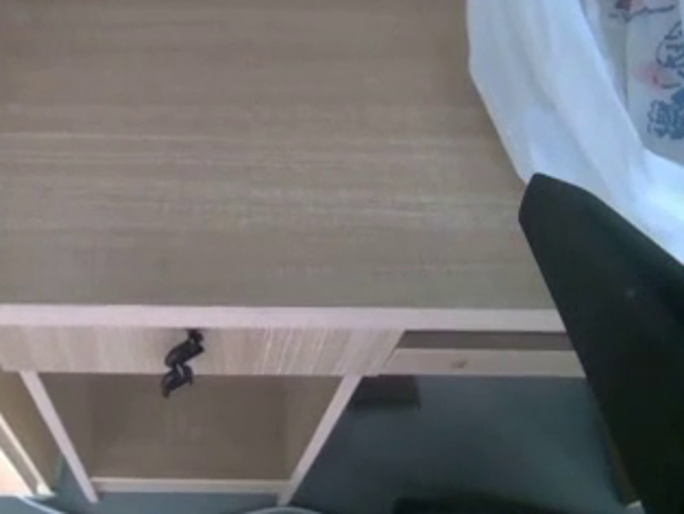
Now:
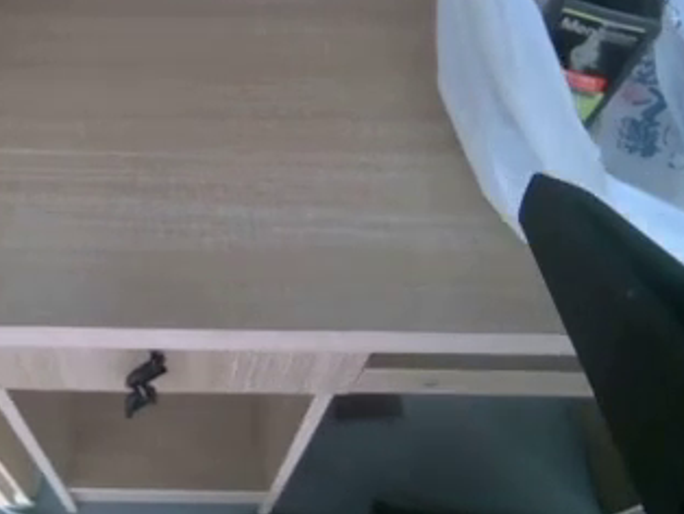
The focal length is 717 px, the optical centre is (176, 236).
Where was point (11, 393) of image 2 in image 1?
[43, 376]
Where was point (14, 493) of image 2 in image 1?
[36, 483]
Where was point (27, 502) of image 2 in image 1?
[48, 492]
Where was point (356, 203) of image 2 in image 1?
[389, 185]
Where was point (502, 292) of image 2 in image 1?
[535, 271]
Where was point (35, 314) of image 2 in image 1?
[79, 293]
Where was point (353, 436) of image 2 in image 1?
[372, 425]
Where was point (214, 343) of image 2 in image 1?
[253, 321]
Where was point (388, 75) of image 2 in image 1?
[418, 60]
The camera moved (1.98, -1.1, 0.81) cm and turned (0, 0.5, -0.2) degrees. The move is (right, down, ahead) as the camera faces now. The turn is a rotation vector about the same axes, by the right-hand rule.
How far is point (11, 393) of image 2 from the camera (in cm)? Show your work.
In image 1: (43, 376)
Lens distortion: small
With the camera's turn undone = (43, 376) rotated by (0, -0.5, 0.2) degrees = (36, 376)
Shift in x = 36 − 11 = 25 px
Pixels from centre = 36 − 176 = -140 px
Depth = (focal length × move right − pixels from centre × move ahead) ÷ shift = (717 × 1.98 − (-140) × 0.81) ÷ 25 = (1419.66 − (-113.4)) ÷ 25 = 1533.06 ÷ 25 = 61.3 cm
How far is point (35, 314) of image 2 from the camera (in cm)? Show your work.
In image 1: (79, 293)
Lens distortion: small
With the camera's turn undone = (79, 293) rotated by (0, -0.5, 0.2) degrees = (72, 293)
Shift in x = 72 − 35 = 37 px
Pixels from centre = 72 − 176 = -104 px
Depth = (focal length × move right − pixels from centre × move ahead) ÷ shift = (717 × 1.98 − (-104) × 0.81) ÷ 37 = (1419.66 − (-84.24)) ÷ 37 = 1503.9 ÷ 37 = 40.6 cm
